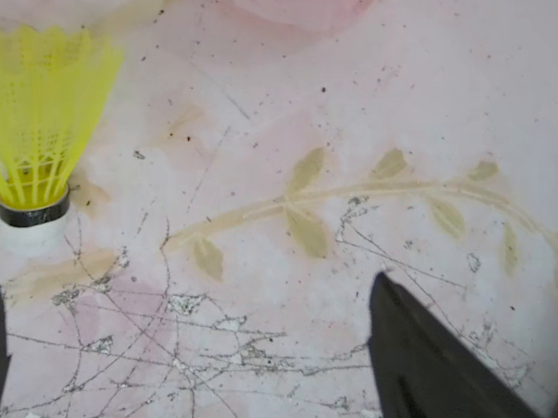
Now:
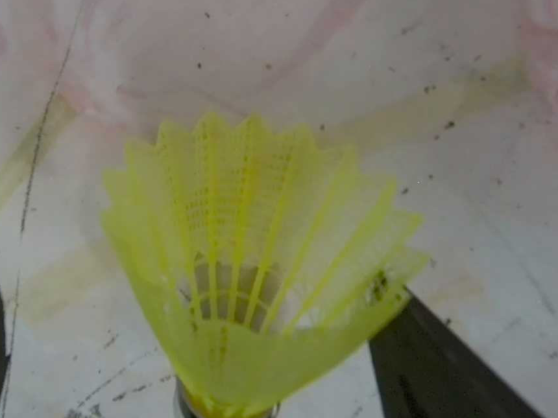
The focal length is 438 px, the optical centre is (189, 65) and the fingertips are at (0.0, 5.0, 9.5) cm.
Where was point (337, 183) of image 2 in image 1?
[99, 61]
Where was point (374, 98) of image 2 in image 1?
[112, 3]
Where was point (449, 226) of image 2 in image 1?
[174, 76]
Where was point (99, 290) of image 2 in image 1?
out of view
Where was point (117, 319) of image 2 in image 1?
out of view
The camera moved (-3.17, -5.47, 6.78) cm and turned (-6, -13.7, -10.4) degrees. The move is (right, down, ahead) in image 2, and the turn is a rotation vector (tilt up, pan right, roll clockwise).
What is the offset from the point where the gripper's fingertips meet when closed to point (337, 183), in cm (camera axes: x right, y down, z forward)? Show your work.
Same point in image 1: (99, 61)
Lens distortion: small
Corrected for the turn = (99, 61) rotated by (6, 13.7, 10.4) degrees = (211, 9)
Shift in y = 9 - 183 = -174 px
Pixels from centre = 9 - 65 = -56 px
Depth = (focal length * move down - pixels from centre * move ahead) / shift = (438 * (-5.47) - (-56) * 6.78) / (-174) = (-2395.86 - (-379.68)) / (-174) = -2016.18 / (-174) = 11.6 cm
Right of the camera ≈ 3.9 cm
Down from the camera ≈ 2.9 cm
From the fingertips = (right, down, depth) - fingertips = (3.9, 2.9, 11.6) - (0.0, 5.0, 9.5) = (3.9, -2.1, 2.1) cm
Between the fingers? no
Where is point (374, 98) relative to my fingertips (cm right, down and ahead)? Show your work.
Same point in image 1: (112, 3)
Lens distortion: small
Corrected for the turn = (112, 3) rotated by (6, 13.7, 10.4) degrees = (233, -47)
Shift in y = -47 - 98 = -145 px
Pixels from centre = -47 - 65 = -112 px
Depth = (focal length * move down - pixels from centre * move ahead) / shift = (438 * (-5.47) - (-112) * 6.78) / (-145) = (-2395.86 - (-759.36)) / (-145) = -1636.5 / (-145) = 11.3 cm
Right of the camera = (x - centre x) * depth / focal length = (374 - 189) * 11.3 / 438 = 4.8 cm
Down from the camera = (y - centre y) * depth / focal length = (98 - 65) * 11.3 / 438 = 0.9 cm
From the fingertips = (right, down, depth) - fingertips = (4.8, 0.9, 11.3) - (0.0, 5.0, 9.5) = (4.8, -4.1, 1.8) cm
Between the fingers? no
